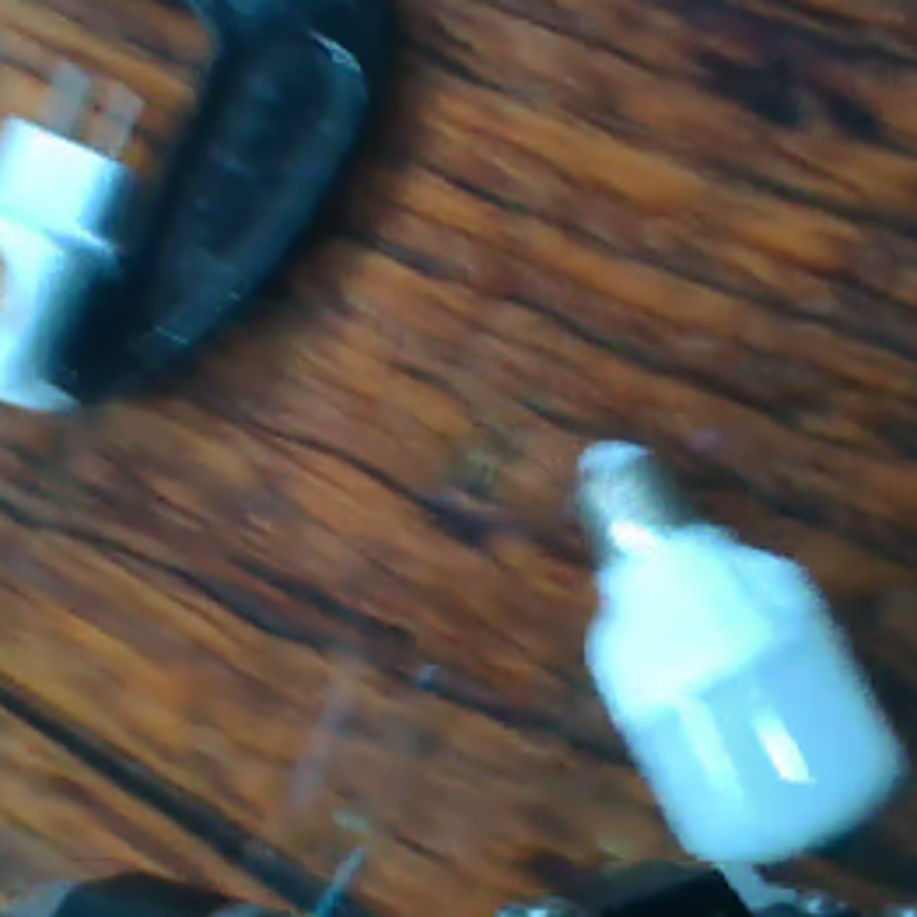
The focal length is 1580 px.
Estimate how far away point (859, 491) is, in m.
0.365
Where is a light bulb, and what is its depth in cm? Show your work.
Position in the image: (733, 684)
Opposite edges: (606, 443), (814, 844)
Size in the image = √((814 - 606)² + (844 - 443)²) = 452 px
Actual size ≈ 9.6 cm
Distance from the camera = focal length × actual size / size in the image = 1580 × 9.6 / 452 = 33.6 cm
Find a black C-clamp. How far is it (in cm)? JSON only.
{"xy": [260, 124], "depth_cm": 36.6}
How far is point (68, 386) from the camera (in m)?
0.368
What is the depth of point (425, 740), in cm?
38.1
